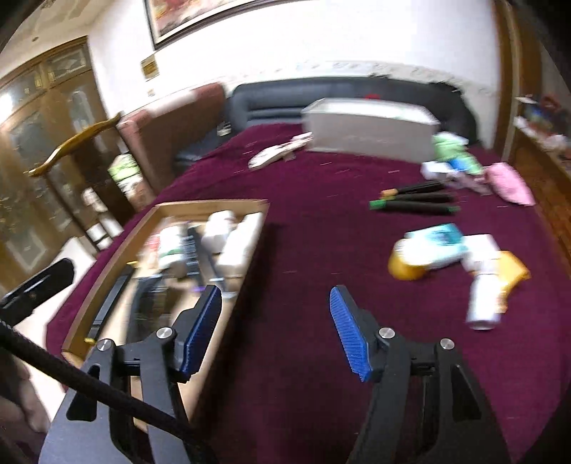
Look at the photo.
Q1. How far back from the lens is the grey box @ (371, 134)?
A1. approximately 37.8 cm

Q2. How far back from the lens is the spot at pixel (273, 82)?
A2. approximately 128.7 cm

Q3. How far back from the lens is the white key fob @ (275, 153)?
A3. approximately 44.2 cm

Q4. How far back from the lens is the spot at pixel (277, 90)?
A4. approximately 123.2 cm

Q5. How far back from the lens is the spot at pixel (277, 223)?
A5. approximately 31.5 cm

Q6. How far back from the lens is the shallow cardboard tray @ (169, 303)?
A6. approximately 22.7 cm

